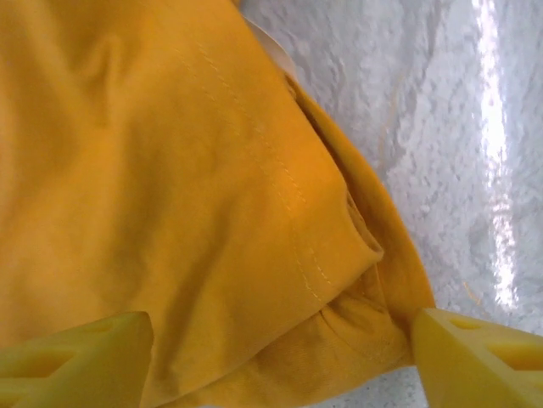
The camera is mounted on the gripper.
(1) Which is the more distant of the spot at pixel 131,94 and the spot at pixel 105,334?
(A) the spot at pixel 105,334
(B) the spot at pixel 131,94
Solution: B
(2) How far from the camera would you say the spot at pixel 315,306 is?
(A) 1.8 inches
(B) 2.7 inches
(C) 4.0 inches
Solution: C
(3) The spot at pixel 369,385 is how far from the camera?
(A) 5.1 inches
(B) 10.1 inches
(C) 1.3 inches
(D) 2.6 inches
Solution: A
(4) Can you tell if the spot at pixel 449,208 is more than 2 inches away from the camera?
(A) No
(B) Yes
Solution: B
